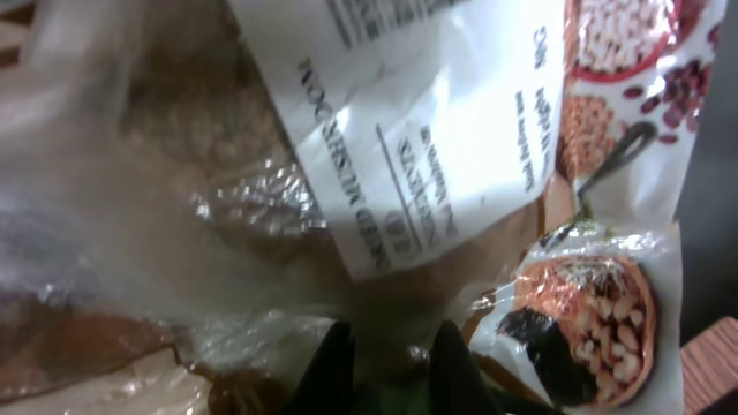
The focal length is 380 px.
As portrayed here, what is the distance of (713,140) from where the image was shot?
8.8 centimetres

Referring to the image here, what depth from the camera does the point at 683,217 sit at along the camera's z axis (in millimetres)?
95

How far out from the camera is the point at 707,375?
176 millimetres

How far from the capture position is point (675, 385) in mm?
92

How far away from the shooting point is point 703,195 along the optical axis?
93 mm
